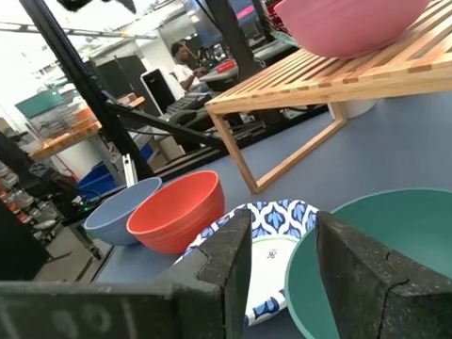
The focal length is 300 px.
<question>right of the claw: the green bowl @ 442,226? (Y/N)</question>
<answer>Y</answer>
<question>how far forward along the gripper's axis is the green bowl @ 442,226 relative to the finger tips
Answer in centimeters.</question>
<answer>11.2 cm</answer>
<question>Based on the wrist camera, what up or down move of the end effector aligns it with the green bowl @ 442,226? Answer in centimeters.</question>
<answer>Down 7.0 cm</answer>
